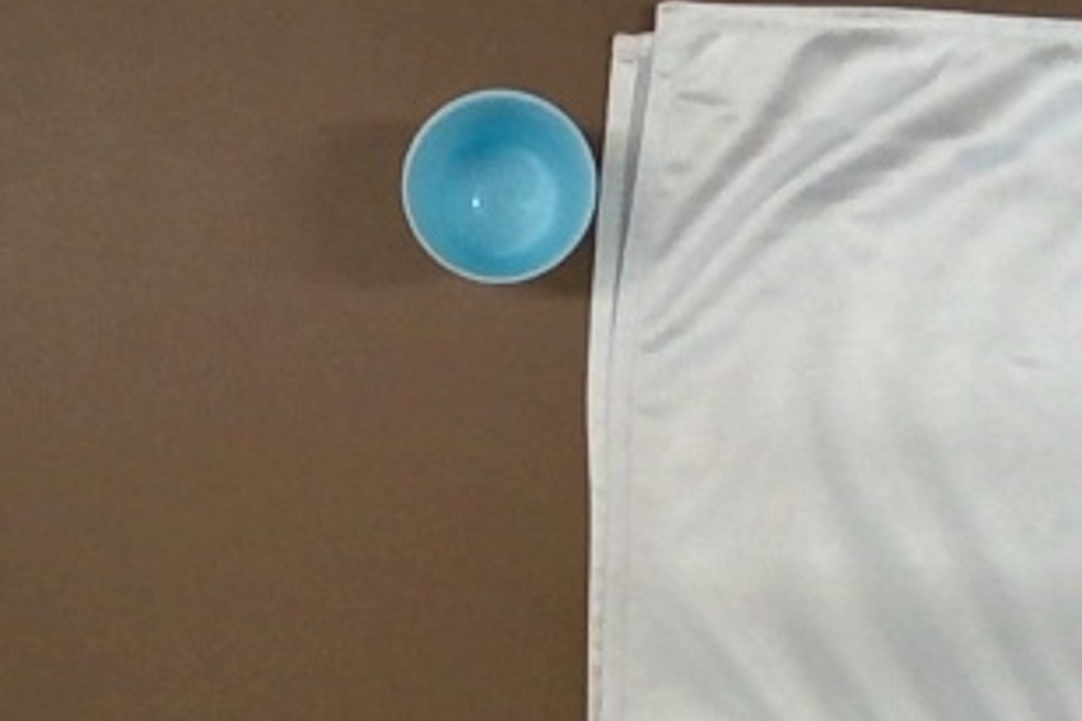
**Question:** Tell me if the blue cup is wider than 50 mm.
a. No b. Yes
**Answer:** b.

